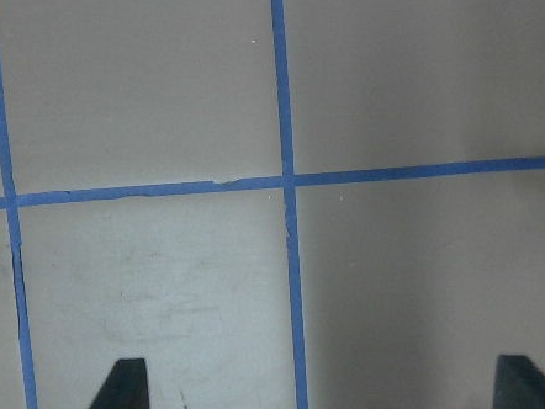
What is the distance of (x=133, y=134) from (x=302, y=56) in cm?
15.3

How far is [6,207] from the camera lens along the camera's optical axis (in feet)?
1.605

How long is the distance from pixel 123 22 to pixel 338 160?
20.7 centimetres

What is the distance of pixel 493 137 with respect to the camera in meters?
0.469

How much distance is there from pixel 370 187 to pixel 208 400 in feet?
0.750

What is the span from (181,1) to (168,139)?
0.111 m

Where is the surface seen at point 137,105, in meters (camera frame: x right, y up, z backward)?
(-0.111, 0.081, -0.479)

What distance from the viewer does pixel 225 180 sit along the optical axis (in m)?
0.480

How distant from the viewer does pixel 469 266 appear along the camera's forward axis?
475 millimetres

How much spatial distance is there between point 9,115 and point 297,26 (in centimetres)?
24.9

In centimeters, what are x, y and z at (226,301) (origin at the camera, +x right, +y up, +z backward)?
(-3.9, -8.2, -48.6)

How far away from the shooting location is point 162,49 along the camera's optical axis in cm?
47.6

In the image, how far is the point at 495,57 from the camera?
1.526ft

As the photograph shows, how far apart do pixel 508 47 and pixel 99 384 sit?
17.40 inches

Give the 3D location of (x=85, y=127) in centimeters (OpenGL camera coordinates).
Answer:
(-15.5, 6.4, -48.2)

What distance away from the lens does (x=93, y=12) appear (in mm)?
476

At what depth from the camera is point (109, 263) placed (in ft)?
1.601

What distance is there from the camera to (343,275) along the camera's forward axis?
0.480m
